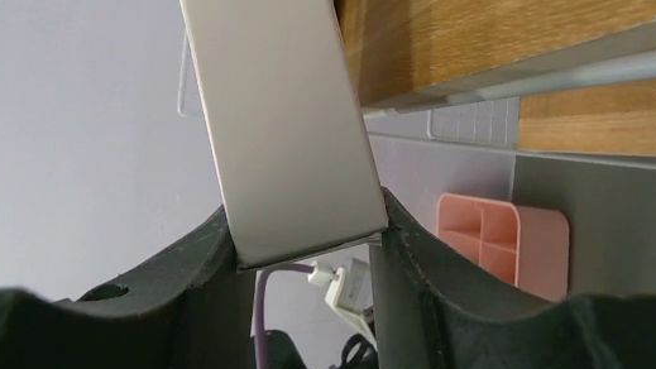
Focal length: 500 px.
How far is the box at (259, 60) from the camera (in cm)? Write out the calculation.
Real size ≈ 3.2 cm
Edge pixels: (196, 73), (341, 45)
Apparent size = √((341 - 196)² + (73 - 45)²) = 148 px
Depth = focal length × real size / apparent size = 500 × 3.2 / 148 = 10.8 cm
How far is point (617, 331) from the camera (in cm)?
3.3
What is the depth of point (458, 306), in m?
0.063
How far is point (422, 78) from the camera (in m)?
0.111
